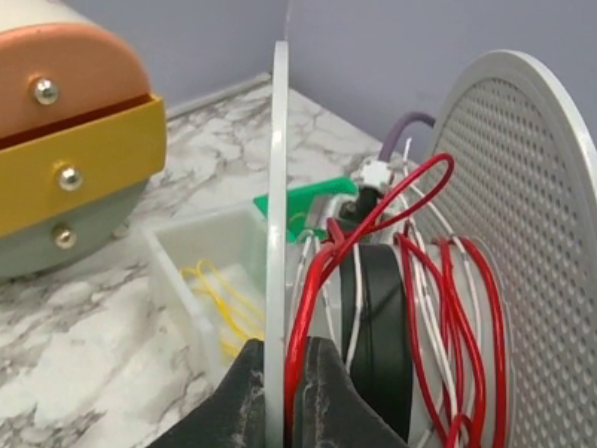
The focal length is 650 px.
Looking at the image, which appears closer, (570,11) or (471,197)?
(471,197)

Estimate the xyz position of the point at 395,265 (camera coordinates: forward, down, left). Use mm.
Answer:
(180, 12, -27)

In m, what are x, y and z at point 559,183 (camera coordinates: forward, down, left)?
(0.146, -0.009, -0.060)

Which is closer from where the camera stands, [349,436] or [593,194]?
[349,436]

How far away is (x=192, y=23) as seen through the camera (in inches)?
34.75

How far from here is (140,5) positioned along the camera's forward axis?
0.806 meters

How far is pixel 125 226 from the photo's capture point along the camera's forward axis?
71.6 cm

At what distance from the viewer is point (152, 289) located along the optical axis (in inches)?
26.06

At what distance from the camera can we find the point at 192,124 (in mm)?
909

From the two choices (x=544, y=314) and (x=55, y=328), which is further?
(x=55, y=328)

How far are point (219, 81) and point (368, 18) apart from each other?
236mm

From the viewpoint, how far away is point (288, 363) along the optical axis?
121mm

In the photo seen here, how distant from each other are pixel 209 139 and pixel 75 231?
0.302 meters

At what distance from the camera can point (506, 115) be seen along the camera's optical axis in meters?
0.179

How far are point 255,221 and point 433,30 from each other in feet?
1.296

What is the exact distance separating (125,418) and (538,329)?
466 millimetres

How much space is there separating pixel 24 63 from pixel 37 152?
7.1 cm

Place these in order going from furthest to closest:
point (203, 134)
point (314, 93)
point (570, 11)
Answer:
point (314, 93)
point (203, 134)
point (570, 11)

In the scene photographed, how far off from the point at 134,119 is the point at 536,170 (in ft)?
1.619

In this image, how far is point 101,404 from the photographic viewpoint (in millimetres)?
554

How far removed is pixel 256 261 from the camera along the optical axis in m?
0.678

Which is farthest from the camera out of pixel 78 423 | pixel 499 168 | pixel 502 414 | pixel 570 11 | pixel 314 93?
pixel 314 93

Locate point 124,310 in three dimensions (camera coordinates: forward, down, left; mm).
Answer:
(636, 86, 171)
